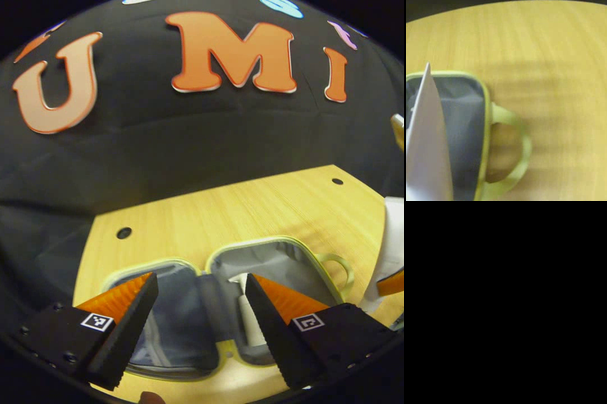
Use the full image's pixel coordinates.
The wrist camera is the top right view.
How far would I have to move to get from the point at (550,15) to the table at (579,115) in a straight line? (in centimetres) Just the number.
34.4
Could you work out the distance between the open suitcase at (462,104) and the white tube at (425,167)? (in centimetres) Just the number.
28.6
Tell me the distance between the camera and the point at (550,15). (in centimetres) Just the number.
50.7
From the camera's point of view, how much farther is the table at (579,115) than the white tube at (425,167)? (in centimetres) Just the number.
27.3
